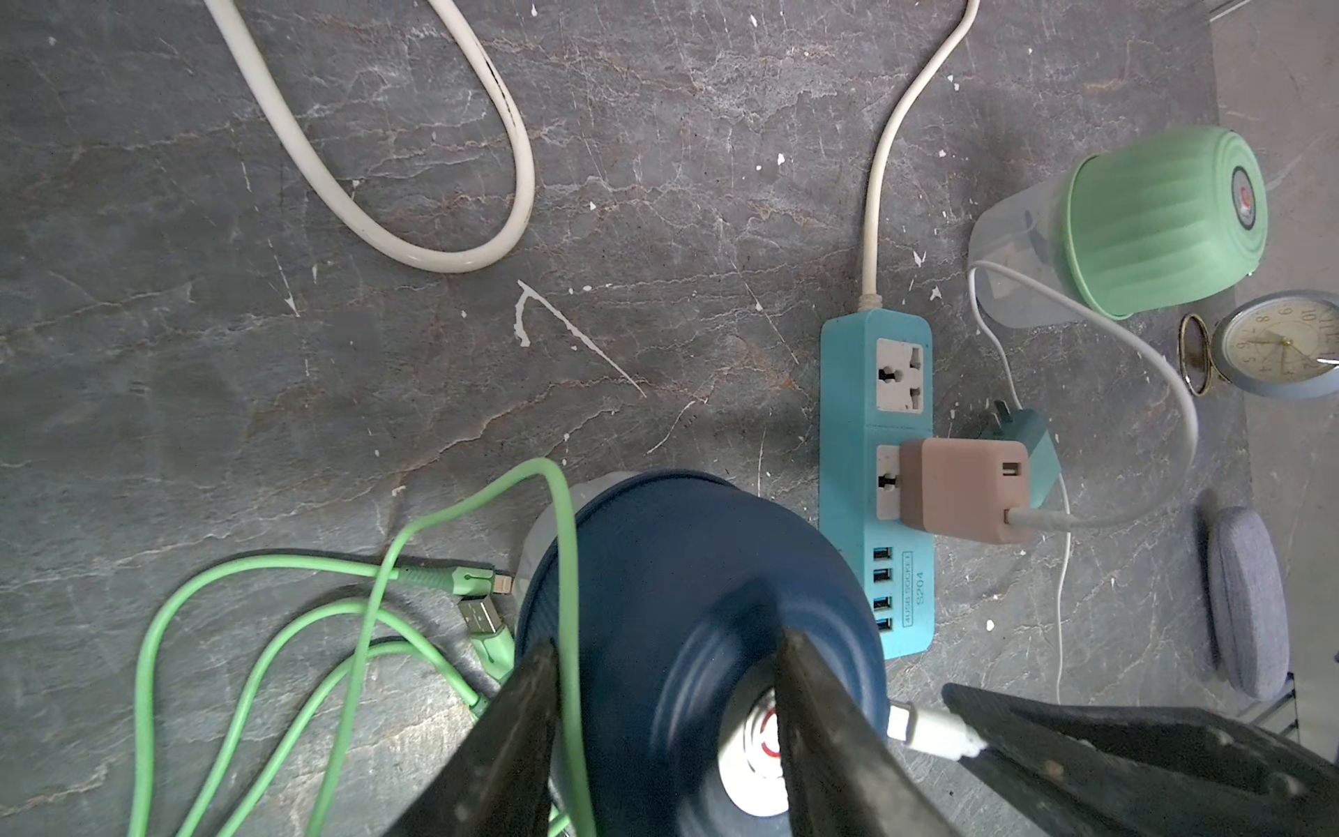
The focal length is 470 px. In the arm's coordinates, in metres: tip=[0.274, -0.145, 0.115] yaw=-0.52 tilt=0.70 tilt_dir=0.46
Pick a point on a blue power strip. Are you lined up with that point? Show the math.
Blue power strip: pixel (886, 550)
Going straight down, the gripper lands at: (668, 664)
Gap right in the picture ≈ 0.151 m
Gap up in the picture ≈ -0.004 m
Picture right, in the arm's axes = (cos(yaw), sin(yaw)) = (cos(-0.52), sin(-0.52)) = (0.868, -0.497)
Picture up, in the arm's axes = (-sin(yaw), cos(yaw)) = (0.497, 0.868)
Move = gap right × picture right + gap up × picture up = 0.151 × (0.868, -0.497) + (-0.004) × (0.497, 0.868) = (0.129, -0.079) m
Goal = tip + move = (0.274, -0.145) + (0.129, -0.079) = (0.403, -0.224) m
Distance to move = √(0.129² + (-0.079)²) = 0.151 m
Lined up (within 0.02 m)? 0.151 ≥ 0.02, so no
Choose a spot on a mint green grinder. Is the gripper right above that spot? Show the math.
Mint green grinder: pixel (1141, 231)
Going straight down, the gripper lands at: (668, 664)
Gap right in the picture ≈ 0.264 m
Gap up in the picture ≈ 0.141 m
Picture right, in the arm's axes = (cos(yaw), sin(yaw)) = (cos(-0.52), sin(-0.52)) = (0.868, -0.497)
Picture up, in the arm's axes = (-sin(yaw), cos(yaw)) = (0.497, 0.868)
Move = gap right × picture right + gap up × picture up = 0.264 × (0.868, -0.497) + 0.141 × (0.497, 0.868) = (0.299, -0.009) m
Goal = tip + move = (0.274, -0.145) + (0.299, -0.009) = (0.573, -0.154) m
Distance to move = √(0.299² + (-0.009)²) = 0.299 m
Lined up (within 0.02 m)? 0.299 ≥ 0.02, so no
